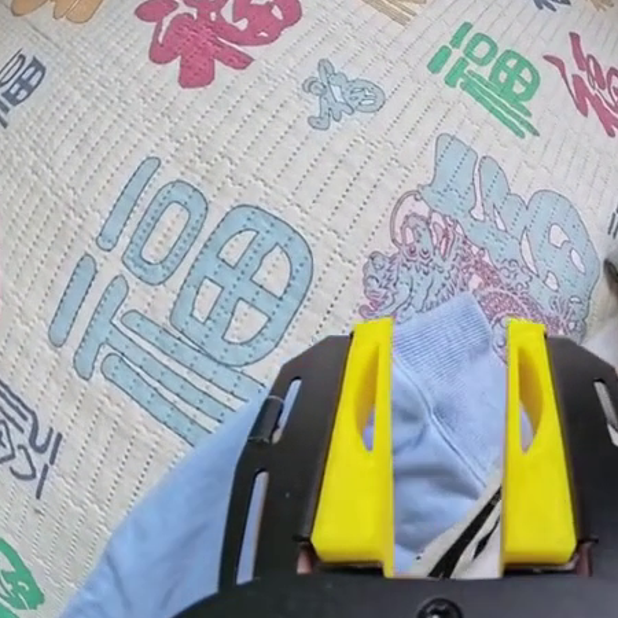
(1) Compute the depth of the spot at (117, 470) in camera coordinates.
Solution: 20.7 cm from the camera.
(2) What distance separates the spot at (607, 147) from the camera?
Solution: Estimated at 25.5 cm.
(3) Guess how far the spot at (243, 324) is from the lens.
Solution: Approximately 21.9 cm.
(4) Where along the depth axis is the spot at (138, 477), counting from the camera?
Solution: That's 20.7 cm.
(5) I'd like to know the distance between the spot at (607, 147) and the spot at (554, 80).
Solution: ~8.1 cm
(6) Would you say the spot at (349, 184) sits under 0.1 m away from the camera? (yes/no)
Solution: No.
